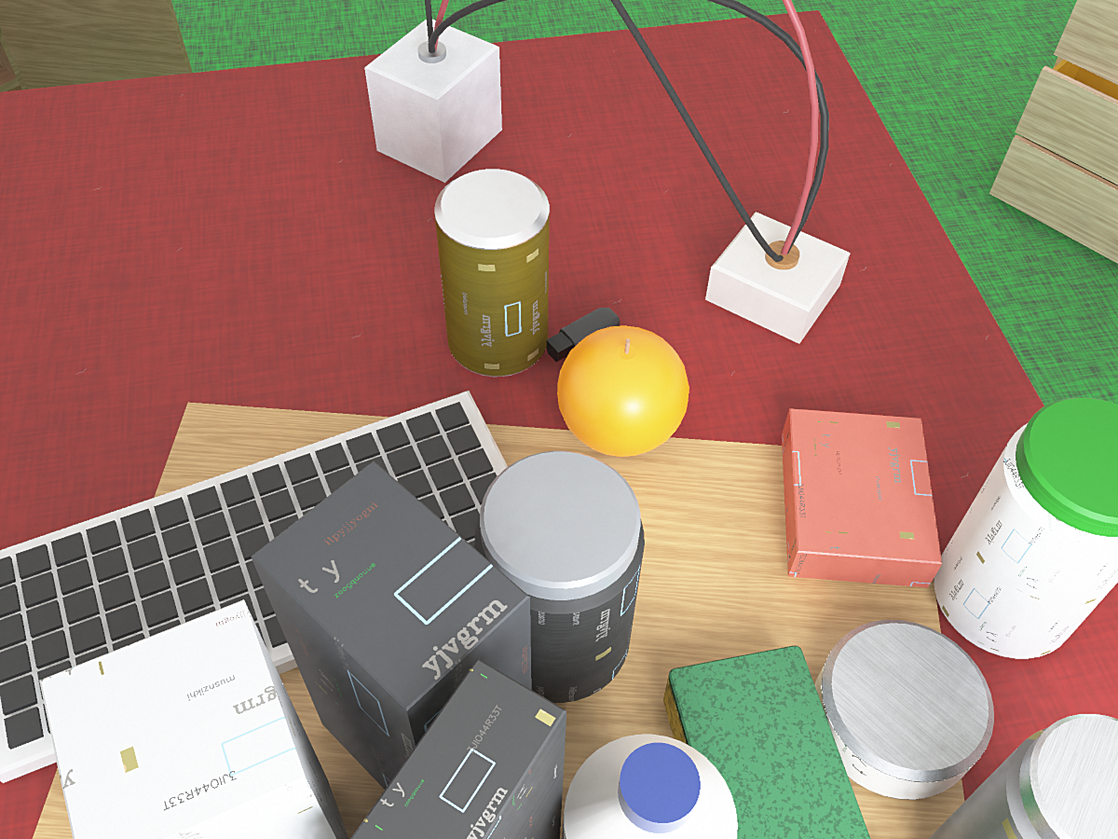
(1) depth from camera for the box at (388, 615)
I need it in cm. Tell me briefly.
Solution: Its depth is about 41.0cm.
(2) depth from camera for the plug at (579, 331)
I need it in cm. Tell me briefly.
Solution: Its depth is about 71.0cm.
(3) depth from camera for the jar at (567, 564)
I need it in cm. Tell me briefly.
Solution: Its depth is about 47.9cm.
